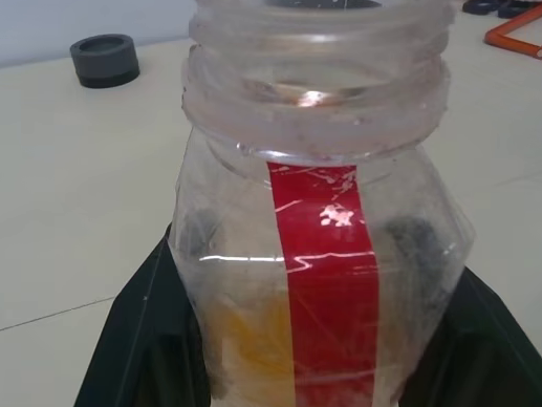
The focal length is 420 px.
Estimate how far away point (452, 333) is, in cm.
6.1
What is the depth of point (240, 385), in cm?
6.7
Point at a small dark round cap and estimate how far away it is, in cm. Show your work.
Pixel: (105, 59)
Edges: (76, 67), (135, 54)
Size in the image = √((135 − 76)² + (67 − 54)²) = 60 px
Physical size ≈ 5.8 cm
Distance = focal length × physical size / size in the image = 420 × 5.8 / 60 = 40.6 cm
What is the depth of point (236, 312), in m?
0.062
